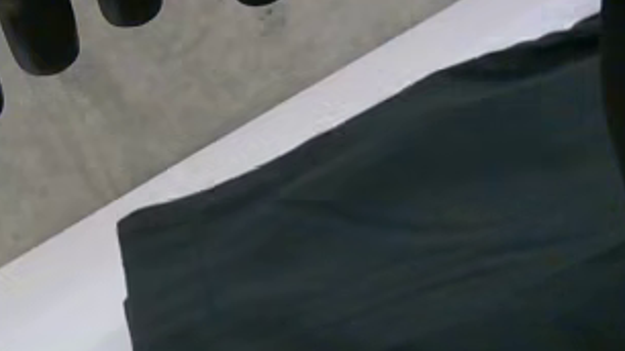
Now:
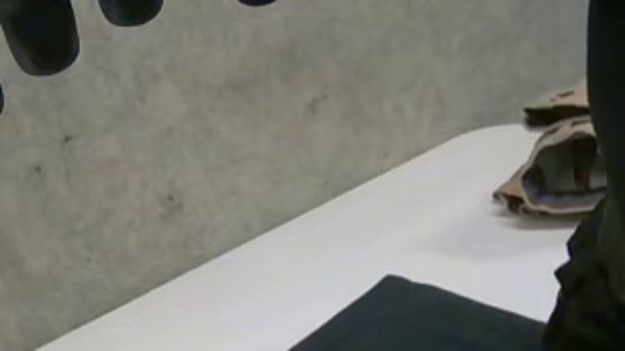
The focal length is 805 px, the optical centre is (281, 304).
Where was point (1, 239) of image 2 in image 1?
[95, 65]
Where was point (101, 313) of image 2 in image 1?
[207, 143]
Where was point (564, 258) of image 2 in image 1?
out of view
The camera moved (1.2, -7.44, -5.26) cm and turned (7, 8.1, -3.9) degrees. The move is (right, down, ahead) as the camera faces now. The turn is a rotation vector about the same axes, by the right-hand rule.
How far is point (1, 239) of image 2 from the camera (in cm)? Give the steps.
Same point in image 1: (95, 65)
Lens distortion: small
With the camera's turn undone = (95, 65) rotated by (-7, -8.1, 3.9) degrees = (-8, 145)
Disparity in y = 145 − 239 = -94 px
Pixels from centre = 145 − 304 = -159 px
Depth = (focal length × move down − pixels from centre × move ahead) / disparity = (805 × (-7.44) − (-159) × (-5.26)) / (-94) = (-5989.2 − 836.34) / (-94) = -6825.54 / (-94) = 72.6 cm
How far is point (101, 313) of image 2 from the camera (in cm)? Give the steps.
Same point in image 1: (207, 143)
Lens distortion: small
With the camera's turn undone = (207, 143) rotated by (-7, -8.1, 3.9) degrees = (100, 232)
Disparity in y = 232 − 313 = -81 px
Pixels from centre = 232 − 304 = -72 px
Depth = (focal length × move down − pixels from centre × move ahead) / disparity = (805 × (-7.44) − (-72) × (-5.26)) / (-81) = (-5989.2 − 378.72) / (-81) = -6367.92 / (-81) = 78.6 cm
